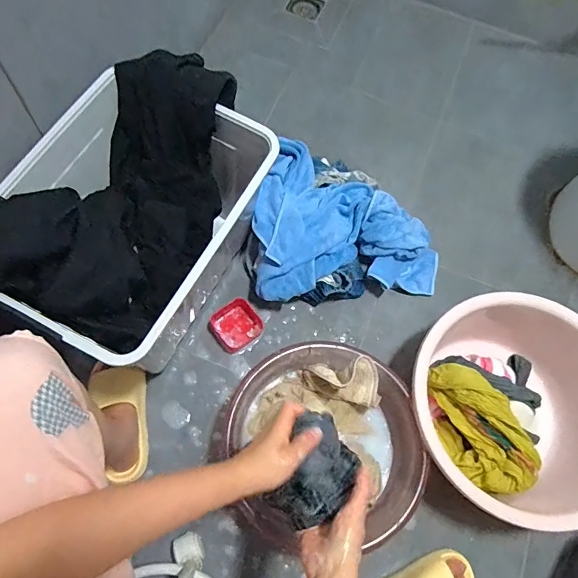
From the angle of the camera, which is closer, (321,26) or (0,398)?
(0,398)

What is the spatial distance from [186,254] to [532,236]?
809mm

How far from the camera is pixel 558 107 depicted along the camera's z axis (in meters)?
1.131

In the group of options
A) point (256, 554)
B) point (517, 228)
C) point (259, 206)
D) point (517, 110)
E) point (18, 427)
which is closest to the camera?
point (18, 427)

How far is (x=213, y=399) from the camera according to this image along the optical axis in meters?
0.776

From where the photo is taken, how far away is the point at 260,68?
1.080 metres

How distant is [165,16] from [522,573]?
1252 mm

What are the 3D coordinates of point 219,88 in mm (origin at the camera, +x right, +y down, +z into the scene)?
(-113, -312, 676)

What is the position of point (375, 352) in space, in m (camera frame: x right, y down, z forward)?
(0.176, 0.136, 0.865)

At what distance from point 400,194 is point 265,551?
0.824 m

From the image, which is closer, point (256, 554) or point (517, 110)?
point (256, 554)

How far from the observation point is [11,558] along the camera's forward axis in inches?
10.52

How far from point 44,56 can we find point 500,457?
3.149ft

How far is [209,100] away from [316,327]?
465 mm

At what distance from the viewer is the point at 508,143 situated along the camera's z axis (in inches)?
43.55

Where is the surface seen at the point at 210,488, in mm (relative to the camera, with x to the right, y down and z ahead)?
(-80, 202, 394)

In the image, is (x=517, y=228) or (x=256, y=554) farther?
(x=517, y=228)

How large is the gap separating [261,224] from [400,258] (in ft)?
0.973

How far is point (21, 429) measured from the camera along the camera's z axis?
31.8 cm

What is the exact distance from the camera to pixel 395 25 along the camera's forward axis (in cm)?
118.4

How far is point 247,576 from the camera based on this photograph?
0.672m

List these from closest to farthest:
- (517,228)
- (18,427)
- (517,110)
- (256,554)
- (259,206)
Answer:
(18,427) < (256,554) < (259,206) < (517,228) < (517,110)

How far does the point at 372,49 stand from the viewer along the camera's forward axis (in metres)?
1.166
